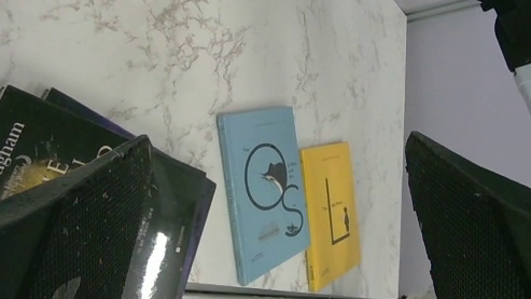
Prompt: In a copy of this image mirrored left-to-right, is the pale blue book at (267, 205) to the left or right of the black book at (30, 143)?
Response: left

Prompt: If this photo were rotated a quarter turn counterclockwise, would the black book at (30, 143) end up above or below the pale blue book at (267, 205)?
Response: below

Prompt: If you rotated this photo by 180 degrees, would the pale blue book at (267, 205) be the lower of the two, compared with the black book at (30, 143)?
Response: no

